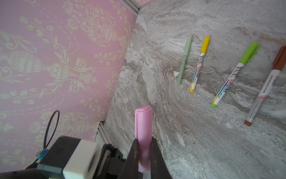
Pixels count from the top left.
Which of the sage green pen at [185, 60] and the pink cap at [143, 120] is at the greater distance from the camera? That would be the sage green pen.
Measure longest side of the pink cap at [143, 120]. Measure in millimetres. It measures roughly 56 mm.
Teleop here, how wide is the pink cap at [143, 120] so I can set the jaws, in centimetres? About 1.3 cm, judging by the image.
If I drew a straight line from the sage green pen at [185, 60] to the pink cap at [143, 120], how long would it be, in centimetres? approx 26.7 cm
